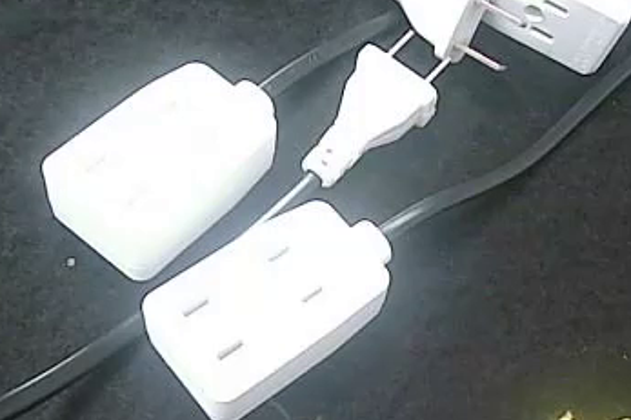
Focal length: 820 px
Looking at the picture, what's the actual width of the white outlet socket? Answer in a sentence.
To grasp the white outlet socket, the gripper must open about 3 cm.
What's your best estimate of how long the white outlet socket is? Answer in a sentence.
The actual length of the white outlet socket is close to 6 cm.
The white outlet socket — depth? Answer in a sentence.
From where the picture was taken, the white outlet socket is about 17 cm away.
